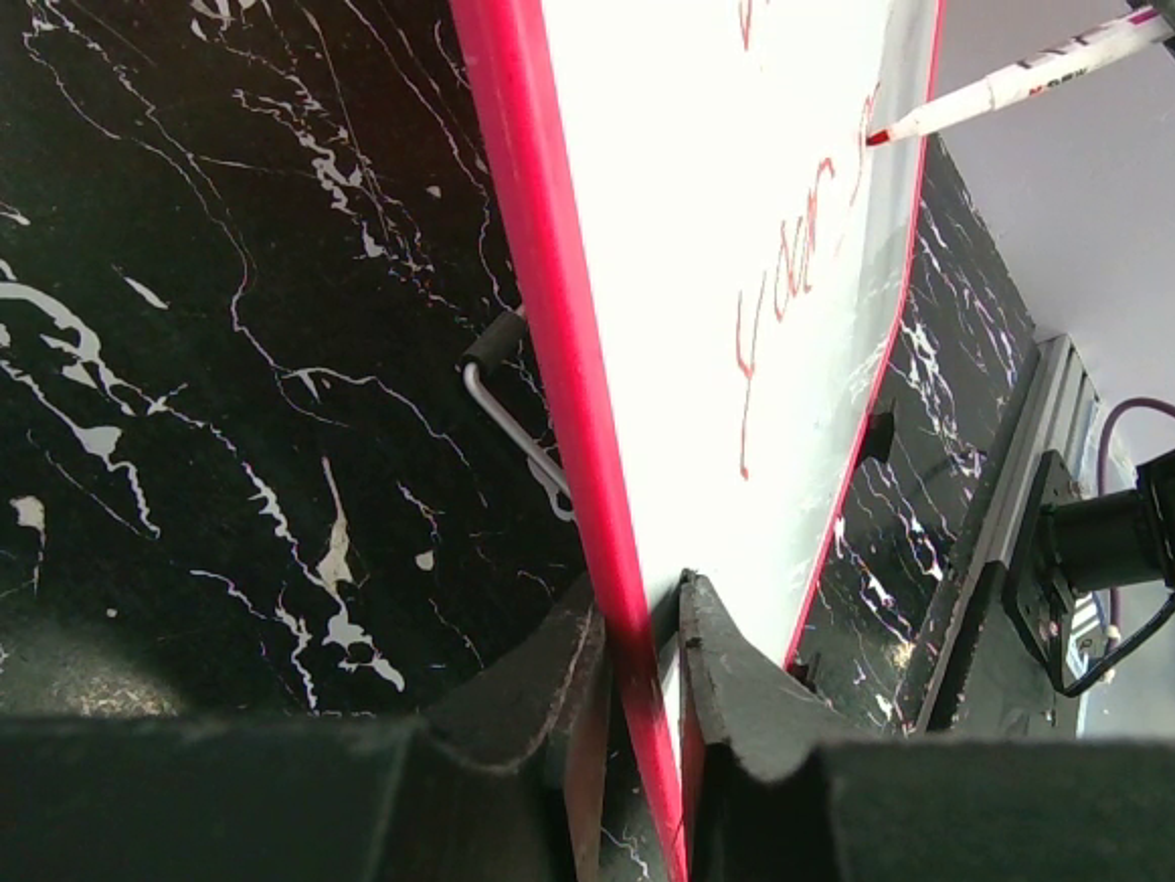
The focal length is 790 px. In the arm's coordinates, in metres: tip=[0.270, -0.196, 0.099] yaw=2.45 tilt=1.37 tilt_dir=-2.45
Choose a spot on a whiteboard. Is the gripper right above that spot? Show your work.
Whiteboard: at (712, 233)
Going straight down, the gripper lands at: (410, 668)
Gap right in the image ≈ -0.024 m, after correcting for the viewing angle (in raw pixels, the point is right of the landing spot)
Gap up in the image ≈ 0.043 m
Image right, in the arm's axes = (cos(yaw), sin(yaw)) = (cos(2.45), sin(2.45)) = (-0.770, 0.638)
Image up, in the arm's axes = (-sin(yaw), cos(yaw)) = (-0.638, -0.770)
Move = gap right × image right + gap up × image up = -0.024 × (-0.770, 0.638) + 0.043 × (-0.638, -0.770) = (-0.009, -0.048) m
New position = tip + move = (0.270, -0.196) + (-0.009, -0.048) = (0.261, -0.244) m
Distance to move = √((-0.009)² + (-0.048)²) = 0.049 m
Lined up (within 0.02 m)? 0.049 ≥ 0.02, so no
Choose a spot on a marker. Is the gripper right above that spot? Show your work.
Marker: at (1103, 45)
Going straight down, the gripper lands at: (410, 668)
Gap right in the image ≈ 0.087 m
Gap up in the image ≈ 0.152 m
Image right, in the arm's axes = (cos(yaw), sin(yaw)) = (cos(2.45), sin(2.45)) = (-0.770, 0.638)
Image up, in the arm's axes = (-sin(yaw), cos(yaw)) = (-0.638, -0.770)
Move = gap right × image right + gap up × image up = 0.087 × (-0.770, 0.638) + 0.152 × (-0.638, -0.770) = (-0.164, -0.062) m
New position = tip + move = (0.270, -0.196) + (-0.164, -0.062) = (0.106, -0.258) m
Distance to move = √((-0.164)² + (-0.062)²) = 0.175 m
Lined up (within 0.02 m)? 0.175 ≥ 0.02, so no
